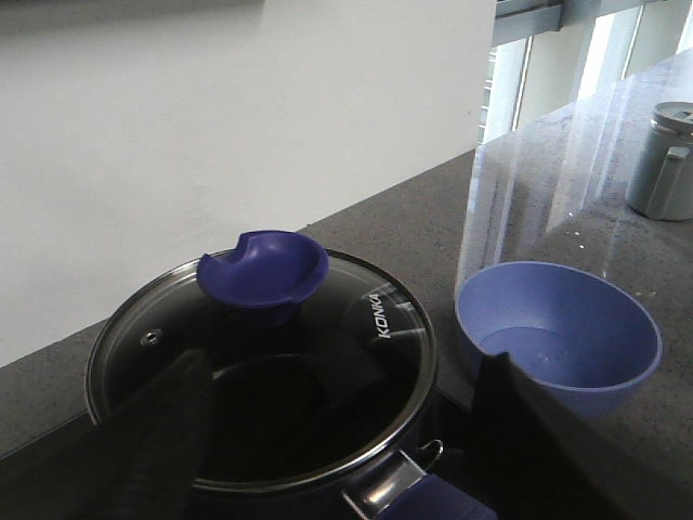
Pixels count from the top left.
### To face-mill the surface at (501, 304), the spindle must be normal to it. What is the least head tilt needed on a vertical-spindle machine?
71°

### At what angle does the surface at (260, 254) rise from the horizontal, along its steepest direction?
25°

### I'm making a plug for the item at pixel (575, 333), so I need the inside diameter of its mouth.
5.3 in

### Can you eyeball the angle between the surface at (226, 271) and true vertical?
67°

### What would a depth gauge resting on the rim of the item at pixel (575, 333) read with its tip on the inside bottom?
2.3 in

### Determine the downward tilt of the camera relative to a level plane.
35°

